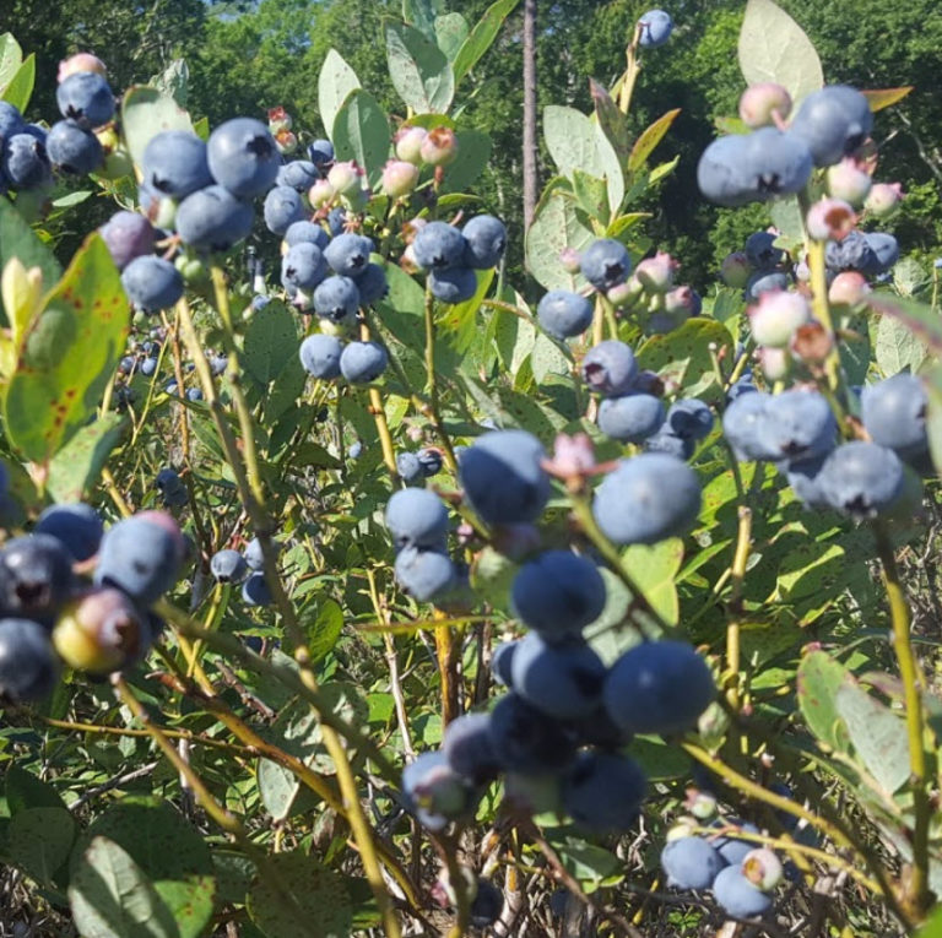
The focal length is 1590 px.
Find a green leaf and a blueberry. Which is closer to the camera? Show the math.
Green leaf: at (583, 148), depth ≈ 41.9 cm
Blueberry: at (658, 688), depth ≈ 22.0 cm
Depths: 22.0 < 41.9
Closer to the camera: blueberry
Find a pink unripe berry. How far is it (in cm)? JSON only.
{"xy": [778, 316], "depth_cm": 26.3}
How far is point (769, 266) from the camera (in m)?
0.414
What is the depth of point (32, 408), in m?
0.247
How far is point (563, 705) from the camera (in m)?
0.227
